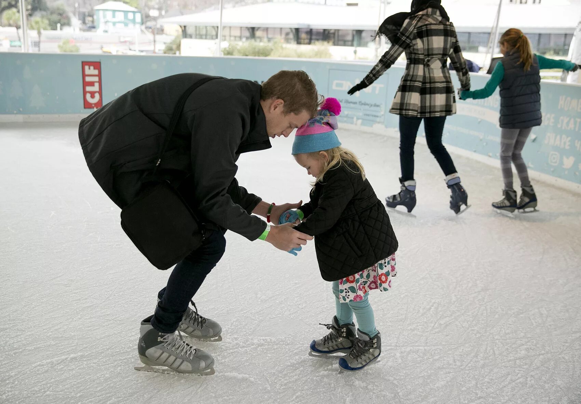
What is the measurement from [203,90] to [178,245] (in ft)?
1.29

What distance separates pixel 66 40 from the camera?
5.97 m

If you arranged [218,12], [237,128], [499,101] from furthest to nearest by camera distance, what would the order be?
[218,12], [499,101], [237,128]

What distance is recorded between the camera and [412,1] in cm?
308

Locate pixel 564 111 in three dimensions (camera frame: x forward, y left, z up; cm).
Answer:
(382, -197, 65)

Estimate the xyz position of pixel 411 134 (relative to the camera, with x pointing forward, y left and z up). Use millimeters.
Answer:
(3127, -709, 396)

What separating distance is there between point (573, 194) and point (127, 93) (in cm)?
338

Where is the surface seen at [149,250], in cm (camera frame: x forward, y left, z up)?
(135, 36, -12)

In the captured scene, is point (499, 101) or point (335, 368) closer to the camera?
point (335, 368)

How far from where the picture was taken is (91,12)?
6316 mm

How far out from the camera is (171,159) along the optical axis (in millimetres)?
1343

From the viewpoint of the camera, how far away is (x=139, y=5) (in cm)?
647

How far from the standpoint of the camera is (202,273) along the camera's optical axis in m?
1.54

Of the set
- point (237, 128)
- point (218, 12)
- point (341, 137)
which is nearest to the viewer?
point (237, 128)

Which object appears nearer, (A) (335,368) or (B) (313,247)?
(A) (335,368)

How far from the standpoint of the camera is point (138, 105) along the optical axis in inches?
52.6

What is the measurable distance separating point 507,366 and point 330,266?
0.68m

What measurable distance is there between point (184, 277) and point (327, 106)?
63 cm

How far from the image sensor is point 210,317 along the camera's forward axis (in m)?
1.92

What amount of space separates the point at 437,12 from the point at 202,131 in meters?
2.21

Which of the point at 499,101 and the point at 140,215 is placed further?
the point at 499,101

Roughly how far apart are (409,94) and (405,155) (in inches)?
14.2

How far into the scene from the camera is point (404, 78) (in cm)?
309
